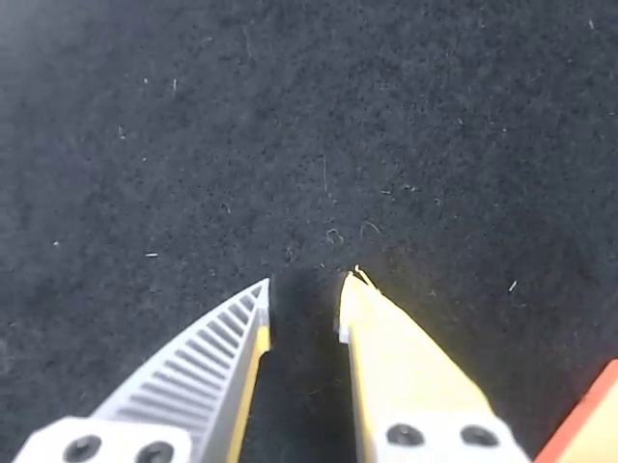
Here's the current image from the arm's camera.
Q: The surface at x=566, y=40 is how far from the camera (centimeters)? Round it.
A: 15 cm from the camera.
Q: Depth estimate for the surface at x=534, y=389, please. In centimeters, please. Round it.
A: Looks like 14 cm.
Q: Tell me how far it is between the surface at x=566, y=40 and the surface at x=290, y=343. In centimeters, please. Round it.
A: My estimate is 14 cm.
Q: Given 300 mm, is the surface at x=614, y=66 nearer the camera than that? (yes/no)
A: Yes.
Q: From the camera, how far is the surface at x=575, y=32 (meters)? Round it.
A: I'd say 0.15 m.
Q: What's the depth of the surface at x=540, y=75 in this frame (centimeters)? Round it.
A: Roughly 15 cm.
